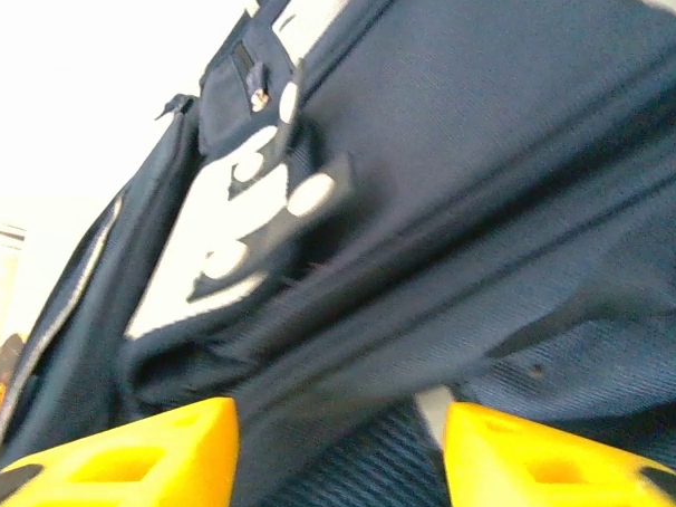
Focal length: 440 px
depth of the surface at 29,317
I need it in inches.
22.8 in
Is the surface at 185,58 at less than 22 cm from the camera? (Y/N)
N
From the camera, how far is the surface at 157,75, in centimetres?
42.7 cm
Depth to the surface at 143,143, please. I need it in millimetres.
491 mm
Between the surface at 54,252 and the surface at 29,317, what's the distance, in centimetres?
9.1 cm
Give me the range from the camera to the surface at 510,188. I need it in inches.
4.1 in
